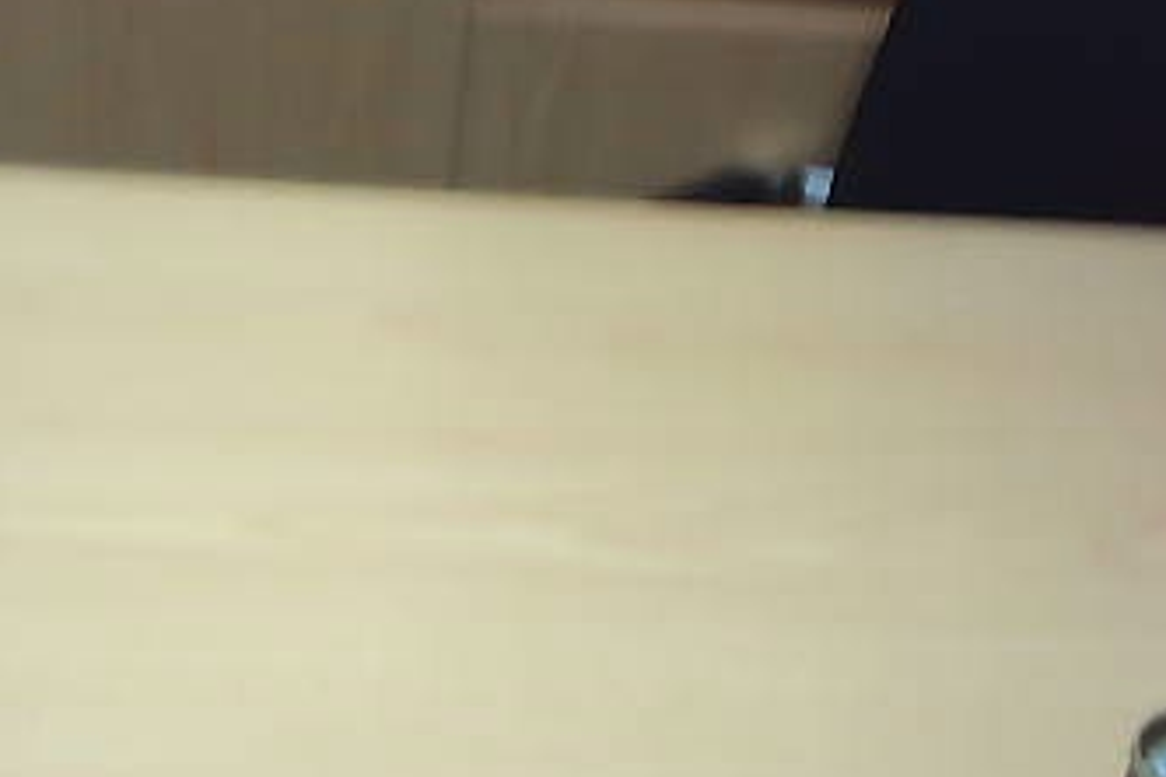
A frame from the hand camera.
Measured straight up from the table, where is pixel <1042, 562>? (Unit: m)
About 0.000 meters

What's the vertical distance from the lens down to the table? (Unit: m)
About 0.237 meters

